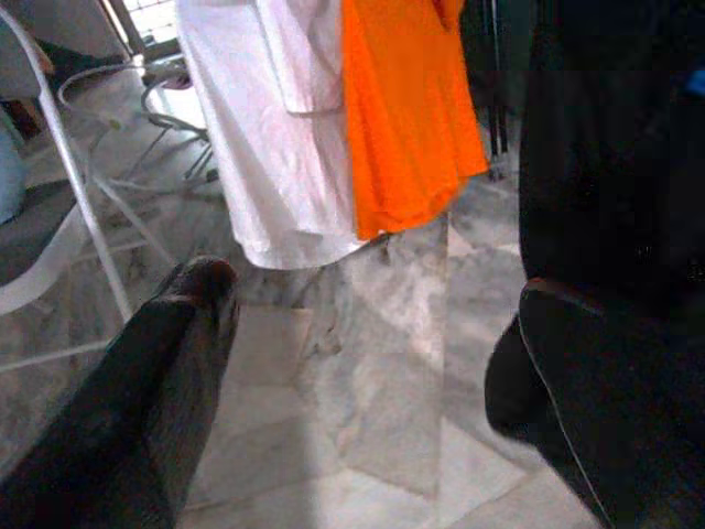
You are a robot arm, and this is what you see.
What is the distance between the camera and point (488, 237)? 1.123 meters
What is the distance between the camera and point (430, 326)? 0.961 meters
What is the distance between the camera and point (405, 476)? 0.755 meters
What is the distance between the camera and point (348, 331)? 0.986 meters
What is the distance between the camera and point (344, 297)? 1.060 meters
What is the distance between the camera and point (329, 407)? 0.865 meters
